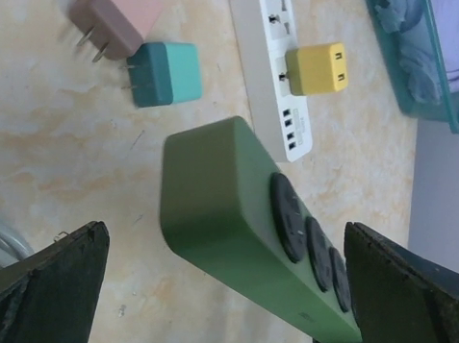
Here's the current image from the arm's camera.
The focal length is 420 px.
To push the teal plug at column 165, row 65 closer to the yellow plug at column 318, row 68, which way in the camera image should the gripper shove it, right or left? right
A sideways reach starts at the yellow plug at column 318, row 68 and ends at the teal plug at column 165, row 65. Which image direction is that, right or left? left
